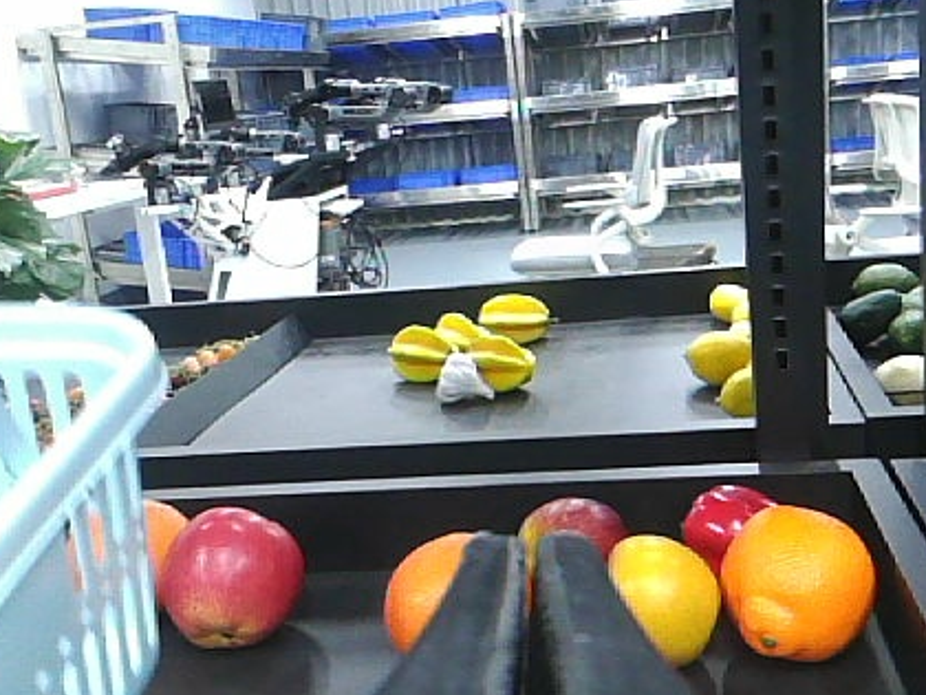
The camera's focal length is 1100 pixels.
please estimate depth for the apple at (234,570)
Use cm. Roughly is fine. Approximately 73 cm.
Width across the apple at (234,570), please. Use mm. Approximately 91 mm.
